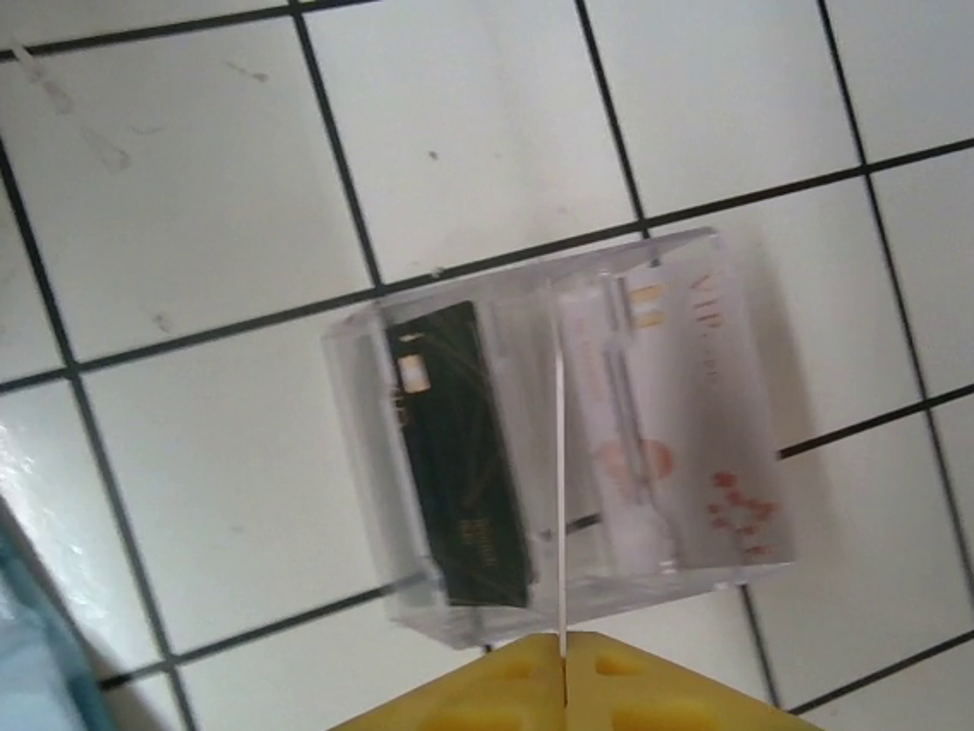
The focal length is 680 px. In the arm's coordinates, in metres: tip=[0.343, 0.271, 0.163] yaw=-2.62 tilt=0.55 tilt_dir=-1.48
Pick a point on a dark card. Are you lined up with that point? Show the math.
Dark card: pixel (455, 457)
Where the gripper would land: (466, 547)
Offset right in the picture ~ -0.002 m
Offset up in the picture ~ 0.028 m
Picture right, in the arm's axes = (cos(yaw), sin(yaw)) = (cos(-2.62), sin(-2.62)) = (-0.867, -0.498)
Picture up, in the arm's axes = (-sin(yaw), cos(yaw)) = (0.498, -0.867)
Move = offset right * picture right + offset up * picture up = -0.002 * (-0.867, -0.498) + 0.028 * (0.498, -0.867) = (0.016, -0.023) m
Goal = tip + move = (0.343, 0.271) + (0.016, -0.023) = (0.359, 0.248) m
Distance to move = sqrt(0.016**2 + (-0.023)**2) = 0.028 m
Lined up (within 0.02 m)? 0.028 >= 0.02, so no
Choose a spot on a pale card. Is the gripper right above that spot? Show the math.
Pale card: pixel (705, 429)
Where the gripper would land: (466, 547)
Offset right in the picture ~ 0.068 m
Offset up in the picture ~ 0.034 m
Picture right, in the arm's axes = (cos(yaw), sin(yaw)) = (cos(-2.62), sin(-2.62)) = (-0.867, -0.498)
Picture up, in the arm's axes = (-sin(yaw), cos(yaw)) = (0.498, -0.867)
Move = offset right * picture right + offset up * picture up = 0.068 * (-0.867, -0.498) + 0.034 * (0.498, -0.867) = (-0.042, -0.063) m
Goal = tip + move = (0.343, 0.271) + (-0.042, -0.063) = (0.301, 0.208) m
Distance to move = sqrt((-0.042)**2 + (-0.063)**2) = 0.076 m
Lined up (within 0.02 m)? 0.076 >= 0.02, so no
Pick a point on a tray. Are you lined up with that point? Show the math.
Tray: pixel (360, 429)
Where the gripper would land: (466, 547)
Offset right in the picture ~ -0.031 m
Offset up in the picture ~ 0.038 m
Picture right, in the arm's axes = (cos(yaw), sin(yaw)) = (cos(-2.62), sin(-2.62)) = (-0.867, -0.498)
Picture up, in the arm's axes = (-sin(yaw), cos(yaw)) = (0.498, -0.867)
Move = offset right * picture right + offset up * picture up = -0.031 * (-0.867, -0.498) + 0.038 * (0.498, -0.867) = (0.046, -0.018) m
Goal = tip + move = (0.343, 0.271) + (0.046, -0.018) = (0.389, 0.253) m
Distance to move = sqrt(0.046**2 + (-0.018)**2) = 0.049 m
Lined up (within 0.02 m)? 0.049 >= 0.02, so no
